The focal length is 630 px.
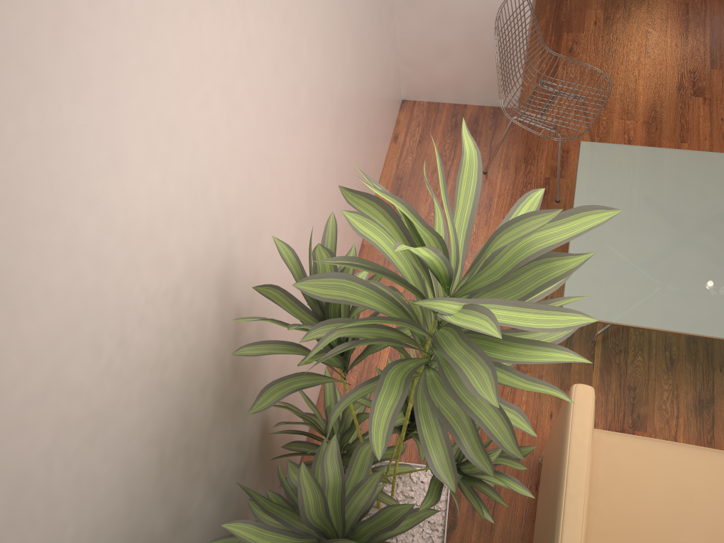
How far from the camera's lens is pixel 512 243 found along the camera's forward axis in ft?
3.79

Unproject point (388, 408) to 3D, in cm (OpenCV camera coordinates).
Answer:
(5, 28, 125)

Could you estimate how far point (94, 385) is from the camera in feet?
4.24

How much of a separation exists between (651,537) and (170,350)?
177 cm

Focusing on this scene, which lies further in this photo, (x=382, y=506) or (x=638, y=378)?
(x=638, y=378)

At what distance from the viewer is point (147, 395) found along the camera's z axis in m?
1.50

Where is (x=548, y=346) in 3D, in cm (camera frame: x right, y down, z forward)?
(34, 14, 115)

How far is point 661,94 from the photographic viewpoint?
3829mm

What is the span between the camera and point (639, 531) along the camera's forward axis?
7.06 feet

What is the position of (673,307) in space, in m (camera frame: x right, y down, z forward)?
(1.22, 0.14, 2.46)

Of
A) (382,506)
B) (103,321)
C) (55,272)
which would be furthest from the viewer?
(382,506)

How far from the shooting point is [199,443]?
1804mm

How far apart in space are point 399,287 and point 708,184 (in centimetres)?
148

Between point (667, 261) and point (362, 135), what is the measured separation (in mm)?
1532

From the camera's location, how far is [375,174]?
11.8 feet

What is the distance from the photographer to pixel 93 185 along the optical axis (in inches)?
48.5

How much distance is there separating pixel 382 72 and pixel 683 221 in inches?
66.5

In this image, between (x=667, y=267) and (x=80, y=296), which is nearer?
(x=80, y=296)

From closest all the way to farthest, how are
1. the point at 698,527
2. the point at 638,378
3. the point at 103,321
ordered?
the point at 103,321 < the point at 698,527 < the point at 638,378

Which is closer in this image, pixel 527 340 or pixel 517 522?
pixel 527 340

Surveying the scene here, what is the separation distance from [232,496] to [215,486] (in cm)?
17

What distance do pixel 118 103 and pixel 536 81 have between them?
3.25 metres

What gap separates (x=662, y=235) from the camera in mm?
2643
